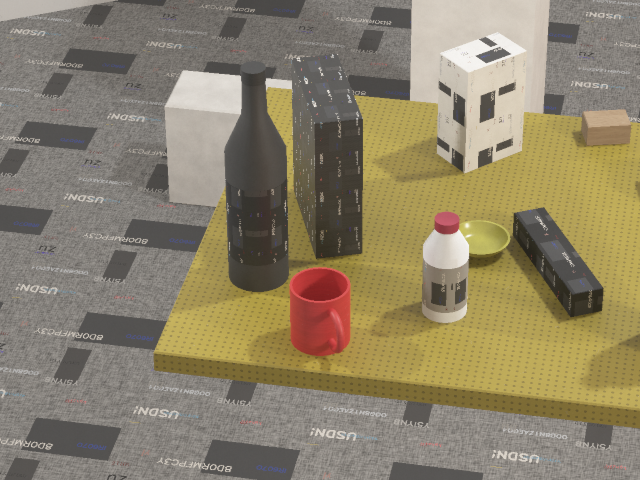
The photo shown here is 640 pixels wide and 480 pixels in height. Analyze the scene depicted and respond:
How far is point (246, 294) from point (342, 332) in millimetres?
203

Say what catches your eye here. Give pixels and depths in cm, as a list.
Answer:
- block (606, 127): 305.3 cm
- box (558, 262): 277.8 cm

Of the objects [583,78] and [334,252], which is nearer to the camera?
[334,252]

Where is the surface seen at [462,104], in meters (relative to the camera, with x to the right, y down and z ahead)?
(0.189, -0.179, 2.960)

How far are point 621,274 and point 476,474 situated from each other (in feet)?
3.815

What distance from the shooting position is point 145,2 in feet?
17.547

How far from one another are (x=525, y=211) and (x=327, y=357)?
0.365 meters

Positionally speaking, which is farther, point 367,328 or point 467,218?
point 467,218

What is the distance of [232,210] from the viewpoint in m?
2.738

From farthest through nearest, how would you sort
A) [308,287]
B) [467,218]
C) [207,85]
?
[207,85] → [467,218] → [308,287]

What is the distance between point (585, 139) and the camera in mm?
3073

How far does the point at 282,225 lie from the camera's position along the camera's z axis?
2.755 metres

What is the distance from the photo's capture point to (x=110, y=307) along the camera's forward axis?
4.331 meters

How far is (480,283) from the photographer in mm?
2803

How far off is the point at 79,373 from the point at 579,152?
4.640 feet

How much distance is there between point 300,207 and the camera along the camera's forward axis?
2935 mm

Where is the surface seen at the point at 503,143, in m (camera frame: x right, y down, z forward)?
(0.248, -0.131, 3.029)

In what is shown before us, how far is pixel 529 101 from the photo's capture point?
14.130ft
